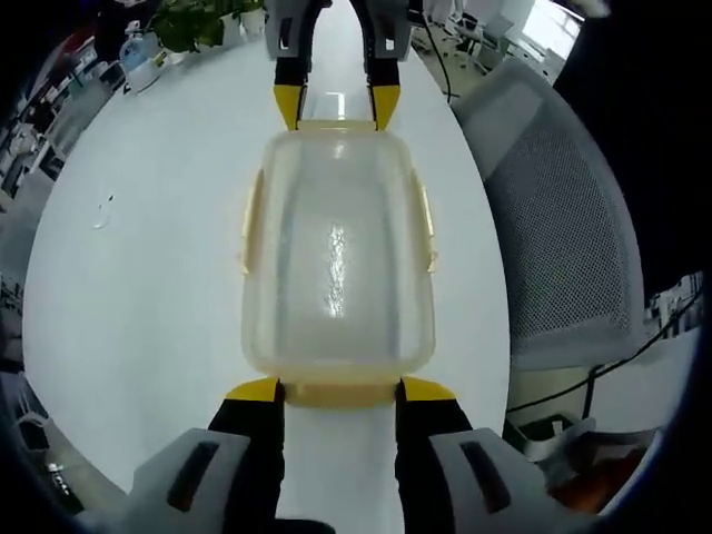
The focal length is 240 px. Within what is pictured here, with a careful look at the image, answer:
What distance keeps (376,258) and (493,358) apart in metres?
0.175

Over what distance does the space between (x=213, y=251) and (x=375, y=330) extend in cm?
18.4

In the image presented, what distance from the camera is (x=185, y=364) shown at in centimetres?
18.4

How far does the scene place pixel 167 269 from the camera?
0.209 metres

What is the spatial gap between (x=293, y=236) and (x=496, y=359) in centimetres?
24.0

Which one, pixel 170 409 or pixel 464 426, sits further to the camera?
pixel 170 409

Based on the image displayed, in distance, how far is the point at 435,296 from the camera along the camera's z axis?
0.731 ft

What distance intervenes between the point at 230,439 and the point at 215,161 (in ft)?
1.028

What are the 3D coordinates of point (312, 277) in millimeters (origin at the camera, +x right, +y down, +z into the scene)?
(-27, 6, 167)

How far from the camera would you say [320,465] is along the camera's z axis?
0.550ft

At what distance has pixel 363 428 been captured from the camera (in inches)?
7.19

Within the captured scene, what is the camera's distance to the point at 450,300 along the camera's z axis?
0.730 ft

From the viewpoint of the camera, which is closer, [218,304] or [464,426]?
[464,426]

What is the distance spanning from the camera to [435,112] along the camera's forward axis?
31.0 cm

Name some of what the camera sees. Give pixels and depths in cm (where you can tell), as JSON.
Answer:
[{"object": "mesh chair", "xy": [567, 235]}, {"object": "side latches", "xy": [424, 228]}, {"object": "end latch", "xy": [339, 392], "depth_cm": 10.6}, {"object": "rounded-rectangle container", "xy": [337, 267], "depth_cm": 17.0}]

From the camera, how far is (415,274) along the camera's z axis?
0.557 ft

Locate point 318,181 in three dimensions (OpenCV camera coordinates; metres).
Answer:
(-0.026, -0.072, 0.184)

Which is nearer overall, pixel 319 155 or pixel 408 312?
pixel 408 312
